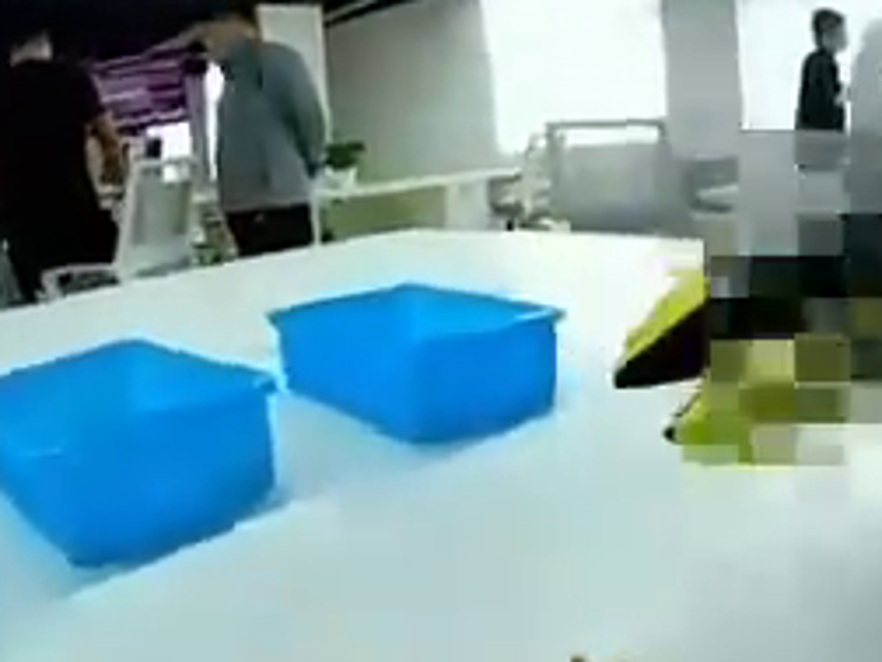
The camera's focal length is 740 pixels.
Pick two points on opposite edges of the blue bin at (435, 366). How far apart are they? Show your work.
True size ≈ 17.5 cm
Opposite edges: (283, 358), (556, 370)
Apparent size = √((556 − 283)² + (370 − 358)²) = 273 px
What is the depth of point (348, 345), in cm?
42.0
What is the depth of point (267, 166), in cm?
254.9
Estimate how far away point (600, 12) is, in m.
4.620
